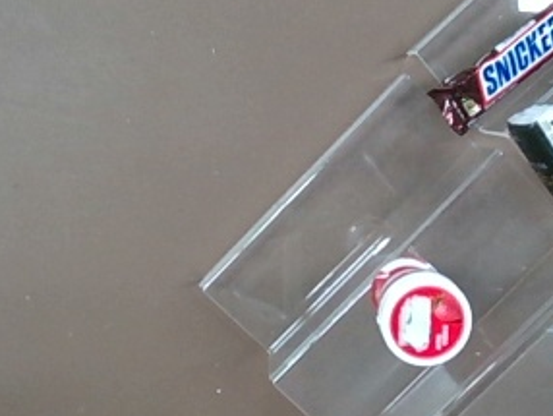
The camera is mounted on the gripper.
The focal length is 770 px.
How far away from the viewer does the surface at 140,84 sit?
[1] 60 centimeters [2] 116 centimeters
1
Tell me if the surface at 292,118 is beyond 100 centimeters from the camera.
[1] Yes [2] No
2
So how far away from us is the surface at 126,124 in this picture?
[1] 118 centimeters [2] 31 centimeters [3] 60 centimeters [4] 229 centimeters
3
Is it the case that the surface at 422,347 lies farther from the camera than the surface at 459,57?
[1] Yes [2] No
2
How far away from the viewer does the surface at 70,101 sit?
[1] 122 centimeters [2] 60 centimeters [3] 86 centimeters [4] 174 centimeters
2
How far off is the surface at 126,124 from the surface at 70,101?
[1] 8 centimeters [2] 24 centimeters [3] 14 centimeters [4] 5 centimeters
4
